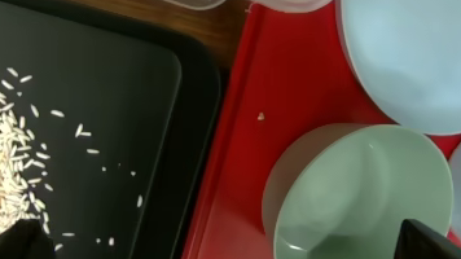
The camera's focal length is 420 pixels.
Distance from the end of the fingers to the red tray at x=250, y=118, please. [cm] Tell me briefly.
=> The red tray at x=250, y=118 is 15.7 centimetres away.
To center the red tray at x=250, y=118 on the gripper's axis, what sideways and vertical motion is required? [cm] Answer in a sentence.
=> The gripper should go 1.6 centimetres to the right and 5.1 centimetres down.
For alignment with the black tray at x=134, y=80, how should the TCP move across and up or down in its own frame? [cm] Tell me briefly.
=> You'd move 4.8 centimetres to the left and 2.0 centimetres down.
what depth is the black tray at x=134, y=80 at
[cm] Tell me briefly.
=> Roughly 22.4 centimetres from the viewpoint.
